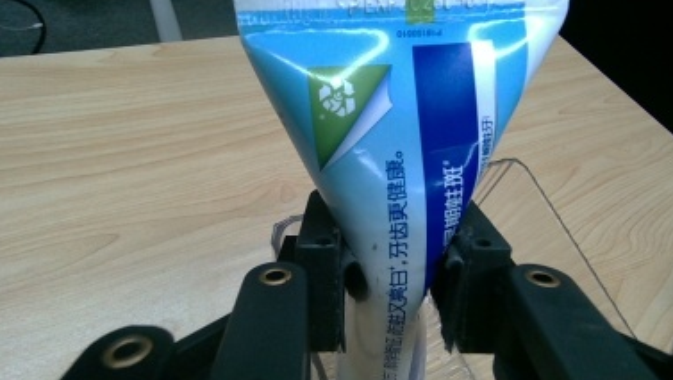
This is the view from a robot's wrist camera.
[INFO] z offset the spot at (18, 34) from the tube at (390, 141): 108.9 cm.
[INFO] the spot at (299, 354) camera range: 5.2 cm.
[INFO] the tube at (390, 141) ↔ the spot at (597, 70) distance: 50.2 cm.
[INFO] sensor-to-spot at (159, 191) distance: 25.1 cm.
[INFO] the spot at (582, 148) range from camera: 35.9 cm.
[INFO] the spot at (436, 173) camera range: 7.1 cm.
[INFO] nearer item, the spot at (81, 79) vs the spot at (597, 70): The spot at (81, 79).
